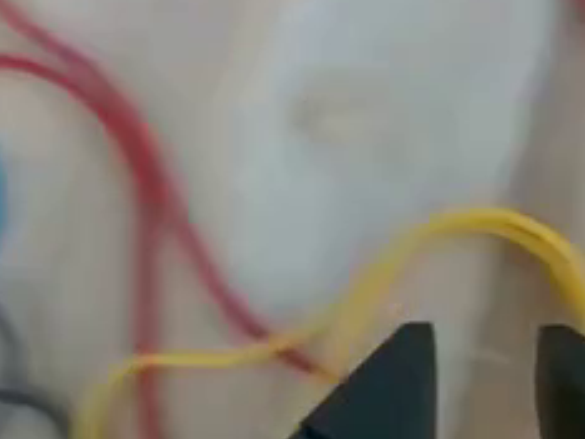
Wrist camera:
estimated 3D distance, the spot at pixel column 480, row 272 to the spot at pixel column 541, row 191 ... 0.016 meters
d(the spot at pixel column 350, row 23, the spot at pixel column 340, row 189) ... 0.027 meters
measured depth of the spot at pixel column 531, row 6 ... 0.127 meters
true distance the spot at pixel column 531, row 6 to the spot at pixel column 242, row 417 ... 0.081 meters
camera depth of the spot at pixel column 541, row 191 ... 0.125 meters
